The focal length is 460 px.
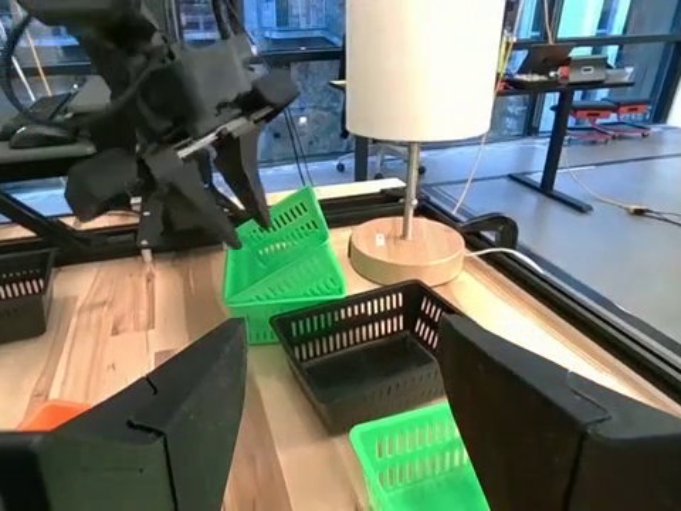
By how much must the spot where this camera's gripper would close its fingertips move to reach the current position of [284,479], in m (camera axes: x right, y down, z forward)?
(-0.041, 0.135, 0.205)

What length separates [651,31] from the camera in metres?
4.159

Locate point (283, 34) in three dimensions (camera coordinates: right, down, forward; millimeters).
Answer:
(-417, -1575, 3259)

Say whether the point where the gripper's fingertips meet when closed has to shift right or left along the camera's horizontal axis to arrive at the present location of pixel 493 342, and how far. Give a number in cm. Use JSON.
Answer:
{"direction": "right", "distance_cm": 2.7}

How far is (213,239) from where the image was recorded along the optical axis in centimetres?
61.4

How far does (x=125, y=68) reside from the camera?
0.315 m

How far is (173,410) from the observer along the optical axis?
61 mm

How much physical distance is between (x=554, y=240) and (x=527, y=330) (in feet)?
7.512

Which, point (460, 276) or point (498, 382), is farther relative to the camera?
point (460, 276)

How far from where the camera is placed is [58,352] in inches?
16.44

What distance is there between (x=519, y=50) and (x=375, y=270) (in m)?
2.903

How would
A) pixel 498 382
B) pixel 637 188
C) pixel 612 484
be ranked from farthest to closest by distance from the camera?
pixel 637 188, pixel 498 382, pixel 612 484

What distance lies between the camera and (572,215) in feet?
9.330

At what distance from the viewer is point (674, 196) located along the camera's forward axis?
3129 mm

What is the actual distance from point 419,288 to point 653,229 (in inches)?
109.79

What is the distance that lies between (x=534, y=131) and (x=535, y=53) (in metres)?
1.376

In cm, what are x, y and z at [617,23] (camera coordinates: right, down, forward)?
(231.4, -194.9, 403.3)

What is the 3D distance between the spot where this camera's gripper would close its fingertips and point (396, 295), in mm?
351

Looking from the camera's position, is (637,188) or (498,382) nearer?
(498,382)

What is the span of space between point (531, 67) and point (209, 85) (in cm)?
289.0

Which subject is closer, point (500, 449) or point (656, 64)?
point (500, 449)

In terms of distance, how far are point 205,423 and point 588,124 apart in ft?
15.697

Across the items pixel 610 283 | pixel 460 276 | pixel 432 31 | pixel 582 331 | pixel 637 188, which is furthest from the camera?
pixel 637 188

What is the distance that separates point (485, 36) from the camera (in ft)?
1.442

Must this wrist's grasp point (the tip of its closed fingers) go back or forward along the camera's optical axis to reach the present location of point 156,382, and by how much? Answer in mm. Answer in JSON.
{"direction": "back", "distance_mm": 40}

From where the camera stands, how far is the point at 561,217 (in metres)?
2.822

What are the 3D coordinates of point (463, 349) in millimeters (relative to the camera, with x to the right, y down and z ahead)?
(24, 19, 94)
